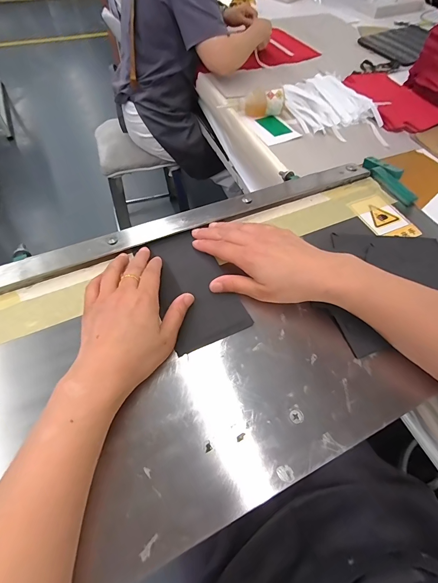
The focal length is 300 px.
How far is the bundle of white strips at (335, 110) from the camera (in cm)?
79.3
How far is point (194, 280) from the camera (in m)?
0.335
